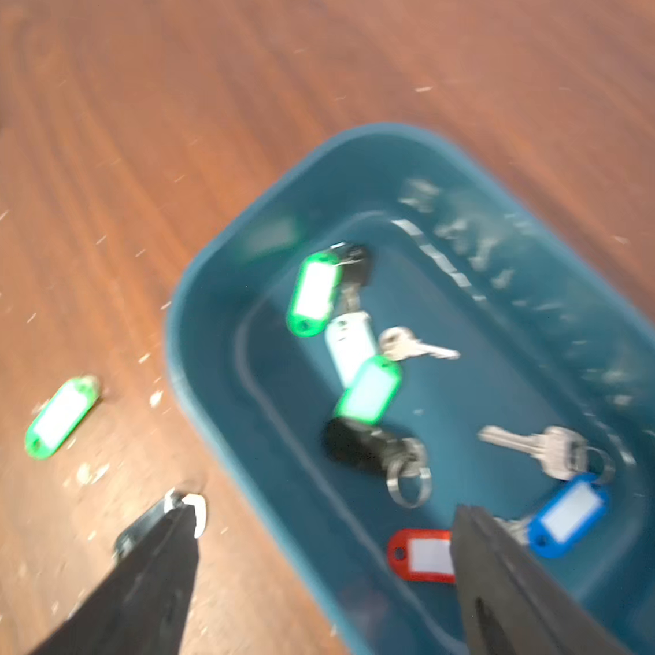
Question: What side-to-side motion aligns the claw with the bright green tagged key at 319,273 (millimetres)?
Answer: right 6mm

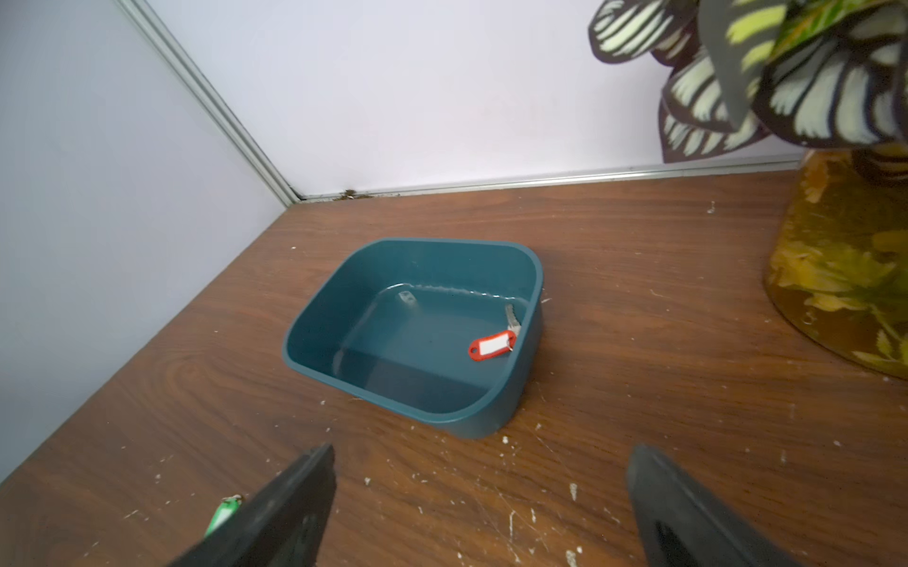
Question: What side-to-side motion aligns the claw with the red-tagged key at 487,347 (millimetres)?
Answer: right 18mm

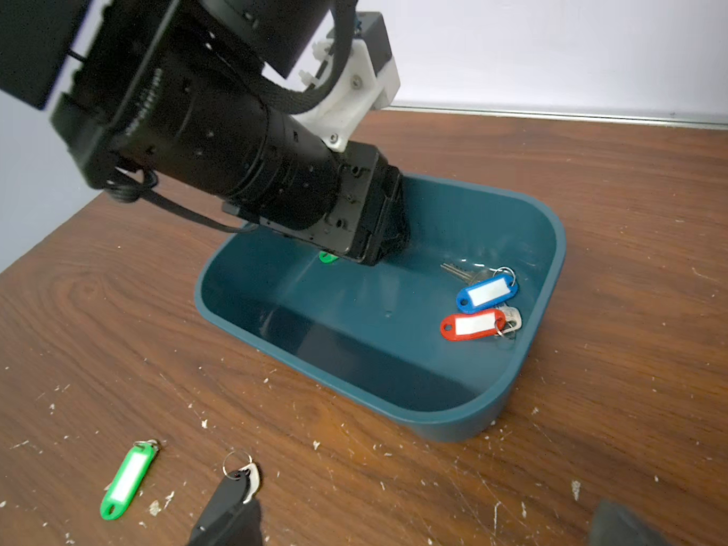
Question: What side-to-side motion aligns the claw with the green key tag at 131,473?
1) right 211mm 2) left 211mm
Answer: 2) left 211mm

